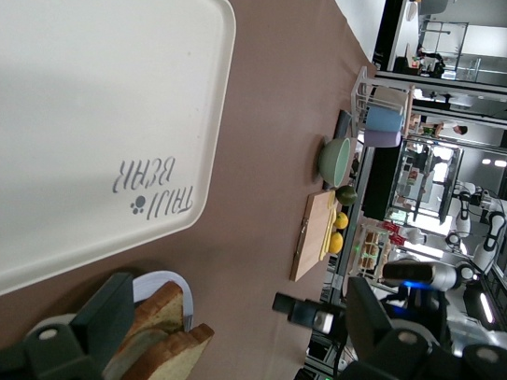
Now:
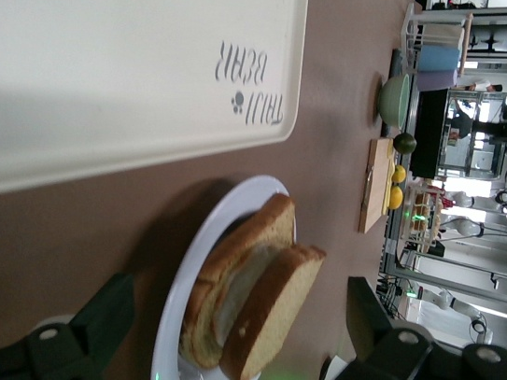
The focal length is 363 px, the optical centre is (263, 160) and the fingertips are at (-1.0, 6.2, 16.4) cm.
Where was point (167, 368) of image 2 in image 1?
out of view
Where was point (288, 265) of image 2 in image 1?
[151, 364]
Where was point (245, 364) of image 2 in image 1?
out of view
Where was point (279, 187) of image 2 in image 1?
[172, 276]
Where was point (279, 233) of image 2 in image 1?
[165, 319]
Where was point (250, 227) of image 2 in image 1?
[134, 317]
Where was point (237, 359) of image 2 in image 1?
out of view
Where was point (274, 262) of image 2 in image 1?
[143, 357]
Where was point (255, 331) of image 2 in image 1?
out of view
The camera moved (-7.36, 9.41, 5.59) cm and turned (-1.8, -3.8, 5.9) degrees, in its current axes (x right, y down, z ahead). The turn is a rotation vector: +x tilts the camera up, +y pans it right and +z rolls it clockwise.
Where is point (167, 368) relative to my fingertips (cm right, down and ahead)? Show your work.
Match in image 1: out of view, so can't triangulate
Depth ≈ 23.0 cm
Right of the camera = (x − centre x) × depth ÷ focal length = (167 − 263) × 23.0 ÷ 363 = -6.1 cm
Down from the camera = (y − centre y) × depth ÷ focal length = (368 − 160) × 23.0 ÷ 363 = 13.2 cm
Offset = (right, down, depth) − fingertips = (-6.1, 13.2, 23.0) − (-1.0, 6.2, 16.4) = (-5.1, 7.0, 6.6) cm
Between the fingers? no
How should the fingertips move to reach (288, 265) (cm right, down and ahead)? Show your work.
Match in image 1: (151, 364)
Lens distortion: small
Corrected for the turn = (151, 364) rotated by (1.8, 3.8, -5.9) degrees = (199, 355)
Disparity in y = 355 − 265 = 90 px
Pixels from centre = 355 − 160 = 195 px
Depth = (focal length × move down − pixels from centre × move ahead) ÷ disparity = (363 × 9.41 − 195 × 5.59) ÷ 90 = (3415.83 − 1090.05) ÷ 90 = 2325.78 ÷ 90 = 25.8 cm
Right of the camera = (x − centre x) × depth ÷ focal length = (288 − 263) × 25.8 ÷ 363 = 1.8 cm
Down from the camera = (y − centre y) × depth ÷ focal length = (265 − 160) × 25.8 ÷ 363 = 7.5 cm
Offset = (right, down, depth) − fingertips = (1.8, 7.5, 25.8) − (-1.0, 6.2, 16.4) = (2.8, 1.3, 9.4) cm
Between the fingers? no
